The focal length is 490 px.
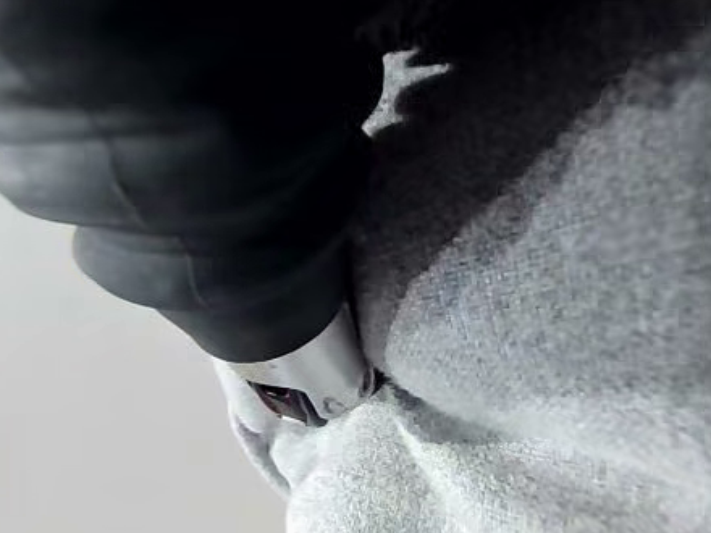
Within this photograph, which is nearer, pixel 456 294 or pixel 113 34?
pixel 113 34

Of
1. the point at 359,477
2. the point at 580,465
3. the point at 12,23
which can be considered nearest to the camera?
the point at 12,23

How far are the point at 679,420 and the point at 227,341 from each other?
0.059m

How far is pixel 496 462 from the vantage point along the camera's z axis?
7.1 cm

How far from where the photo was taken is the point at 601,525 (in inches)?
2.31

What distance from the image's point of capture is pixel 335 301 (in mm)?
74

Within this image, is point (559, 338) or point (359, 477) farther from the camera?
point (359, 477)

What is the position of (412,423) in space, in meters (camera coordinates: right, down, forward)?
(0.011, 0.029, 0.086)

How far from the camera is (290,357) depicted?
0.078 metres

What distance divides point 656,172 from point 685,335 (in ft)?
0.060

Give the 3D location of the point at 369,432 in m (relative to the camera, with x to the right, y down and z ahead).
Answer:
(0.003, 0.032, 0.093)

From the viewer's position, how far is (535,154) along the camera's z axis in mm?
61

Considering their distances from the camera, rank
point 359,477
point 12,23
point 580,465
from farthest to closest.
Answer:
point 359,477 > point 580,465 > point 12,23

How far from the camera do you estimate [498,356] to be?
63mm

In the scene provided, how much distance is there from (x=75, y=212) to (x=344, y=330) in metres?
0.041

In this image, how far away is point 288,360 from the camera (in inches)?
3.10

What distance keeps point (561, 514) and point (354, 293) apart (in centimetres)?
4.4

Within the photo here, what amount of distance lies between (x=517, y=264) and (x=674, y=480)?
32 mm

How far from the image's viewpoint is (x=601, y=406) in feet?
0.192

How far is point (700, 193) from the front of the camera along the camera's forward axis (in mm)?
50

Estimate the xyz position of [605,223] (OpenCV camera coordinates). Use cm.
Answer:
(2.9, -0.5, 5.6)

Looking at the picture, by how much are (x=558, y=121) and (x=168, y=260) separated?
0.052 metres

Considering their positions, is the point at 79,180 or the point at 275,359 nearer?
the point at 79,180
